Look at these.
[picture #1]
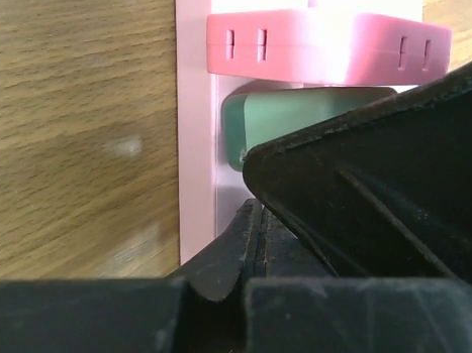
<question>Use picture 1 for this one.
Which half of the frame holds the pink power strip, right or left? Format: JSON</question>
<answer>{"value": "right"}</answer>
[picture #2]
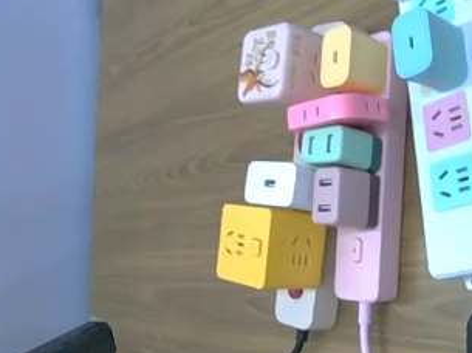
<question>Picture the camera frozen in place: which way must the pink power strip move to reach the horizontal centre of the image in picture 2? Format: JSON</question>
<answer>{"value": "left"}</answer>
